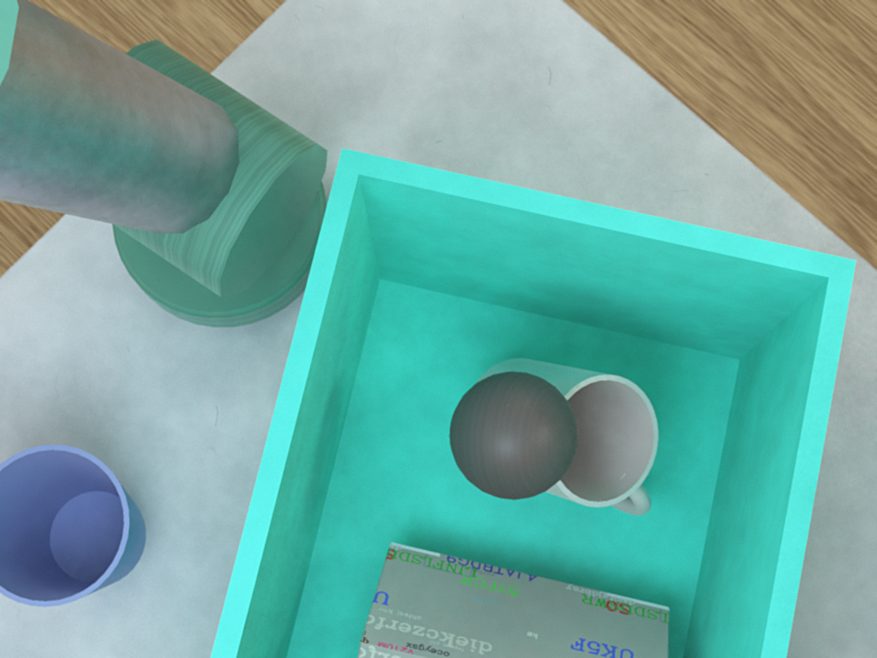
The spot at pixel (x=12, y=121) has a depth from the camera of 0.495m.
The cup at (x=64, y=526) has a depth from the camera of 0.881m.
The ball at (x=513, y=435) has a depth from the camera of 0.700m.
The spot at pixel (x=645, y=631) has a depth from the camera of 0.804m.
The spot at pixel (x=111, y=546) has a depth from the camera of 0.878m.
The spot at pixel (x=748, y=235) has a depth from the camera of 0.920m.
